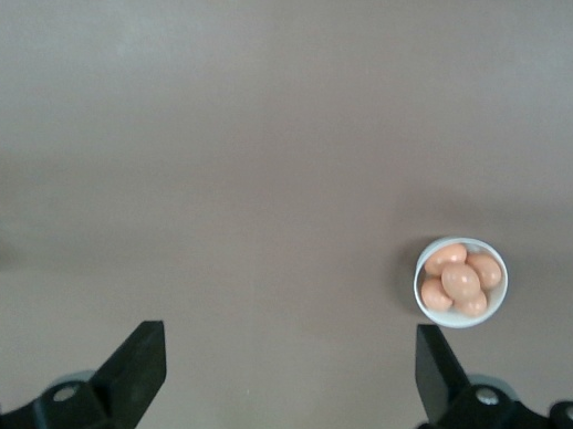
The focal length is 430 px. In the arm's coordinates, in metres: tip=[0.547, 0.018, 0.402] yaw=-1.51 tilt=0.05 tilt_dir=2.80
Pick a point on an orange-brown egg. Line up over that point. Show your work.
Orange-brown egg: at (460, 281)
Going straight down, the gripper lands at: (317, 173)
Offset right in the image: about 0.176 m
Offset up in the image: about -0.126 m
Image right, in the arm's axes = (cos(yaw), sin(yaw)) = (cos(-1.51), sin(-1.51)) = (0.061, -0.998)
Image up, in the arm's axes = (-sin(yaw), cos(yaw)) = (0.998, 0.061)
Move = offset right * image right + offset up * image up = 0.176 * (0.061, -0.998) + (-0.126) * (0.998, 0.061) = (-0.115, -0.183) m
New position = tip + move = (0.547, 0.018) + (-0.115, -0.183) = (0.432, -0.165) m
Distance to move = sqrt((-0.115)^2 + (-0.183)^2) = 0.216 m
Lined up to begin with (within 0.02 m)? 0.216 >= 0.02, so no
